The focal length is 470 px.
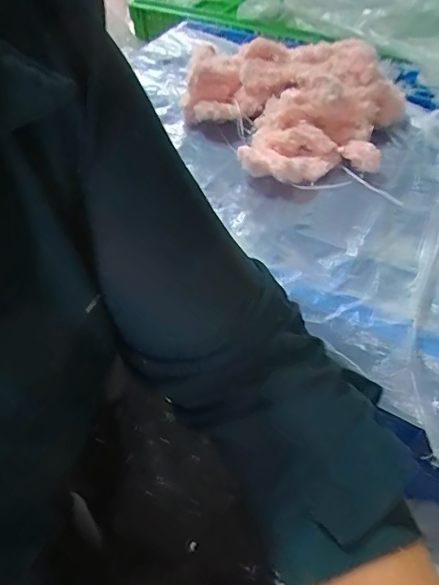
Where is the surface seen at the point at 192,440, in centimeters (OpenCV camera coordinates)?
(-2.6, 14.1, 44.5)

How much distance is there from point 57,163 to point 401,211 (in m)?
0.578

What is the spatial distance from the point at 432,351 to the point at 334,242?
19.2cm

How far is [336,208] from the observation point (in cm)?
69.0

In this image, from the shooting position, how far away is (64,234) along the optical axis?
0.659ft

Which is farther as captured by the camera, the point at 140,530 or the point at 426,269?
the point at 426,269

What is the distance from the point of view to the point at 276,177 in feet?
2.220

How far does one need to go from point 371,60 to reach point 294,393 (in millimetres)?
634

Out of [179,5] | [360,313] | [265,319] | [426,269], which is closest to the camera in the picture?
[265,319]

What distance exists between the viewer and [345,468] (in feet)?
0.790

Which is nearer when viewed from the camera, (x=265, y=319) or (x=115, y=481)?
(x=265, y=319)

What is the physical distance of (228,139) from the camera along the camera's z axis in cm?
78.7

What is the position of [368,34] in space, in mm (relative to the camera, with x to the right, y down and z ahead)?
(263, -456, 824)

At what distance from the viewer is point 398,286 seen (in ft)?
1.954

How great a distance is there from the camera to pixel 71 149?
19.3 centimetres

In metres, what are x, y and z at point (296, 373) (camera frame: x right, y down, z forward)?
(0.046, 0.048, 0.277)

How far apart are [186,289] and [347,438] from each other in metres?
0.119

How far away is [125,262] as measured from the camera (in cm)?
23.5

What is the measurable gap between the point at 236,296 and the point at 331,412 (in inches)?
3.33

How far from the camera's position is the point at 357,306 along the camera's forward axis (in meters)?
0.560

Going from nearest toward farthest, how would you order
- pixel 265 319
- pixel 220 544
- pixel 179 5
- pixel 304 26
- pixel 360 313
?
pixel 265 319, pixel 220 544, pixel 360 313, pixel 304 26, pixel 179 5

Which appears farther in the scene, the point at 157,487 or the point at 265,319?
the point at 157,487

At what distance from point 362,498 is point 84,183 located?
199mm
